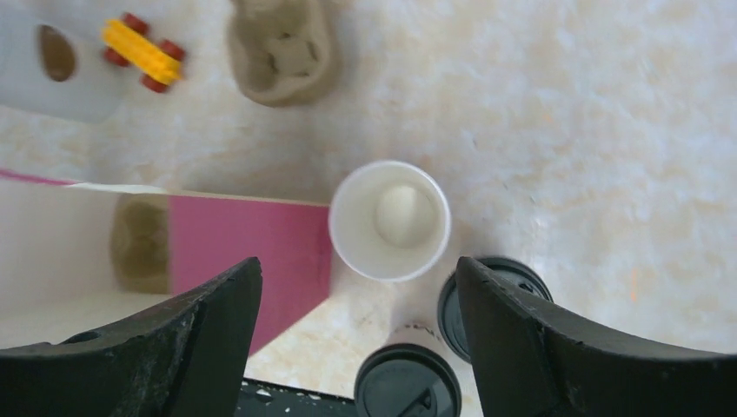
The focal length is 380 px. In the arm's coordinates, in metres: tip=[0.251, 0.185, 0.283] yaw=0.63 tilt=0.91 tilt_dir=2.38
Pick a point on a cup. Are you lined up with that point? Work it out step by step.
Cup: at (390, 210)
Going straight down, the gripper lands at: (416, 234)
Error right in the image ~ -0.029 m
Error up in the image ~ 0.025 m
Image right, in the arm's axes = (cos(yaw), sin(yaw)) = (cos(0.63), sin(0.63)) = (0.808, 0.589)
Image up, in the arm's axes = (-sin(yaw), cos(yaw)) = (-0.589, 0.808)
Move = error right * image right + error up * image up = -0.029 * (0.808, 0.589) + 0.025 * (-0.589, 0.808) = (-0.038, 0.003) m
New position = tip + move = (0.251, 0.185) + (-0.038, 0.003) = (0.213, 0.188) m
Length of the move = sqrt((-0.038)**2 + 0.003**2) = 0.038 m
Lined up (within 0.02 m)? 0.038 >= 0.02, so no
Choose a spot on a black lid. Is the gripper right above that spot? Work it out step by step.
Black lid: at (408, 386)
Going straight down, the gripper lands at: (416, 234)
Error right in the image ~ 0.003 m
Error up in the image ~ -0.118 m
Image right, in the arm's axes = (cos(yaw), sin(yaw)) = (cos(0.63), sin(0.63)) = (0.808, 0.589)
Image up, in the arm's axes = (-sin(yaw), cos(yaw)) = (-0.589, 0.808)
Move = error right * image right + error up * image up = 0.003 * (0.808, 0.589) + (-0.118) * (-0.589, 0.808) = (0.072, -0.094) m
New position = tip + move = (0.251, 0.185) + (0.072, -0.094) = (0.323, 0.091) m
Length of the move = sqrt(0.072**2 + (-0.094)**2) = 0.118 m
Lined up (within 0.02 m)? 0.118 >= 0.02, so no
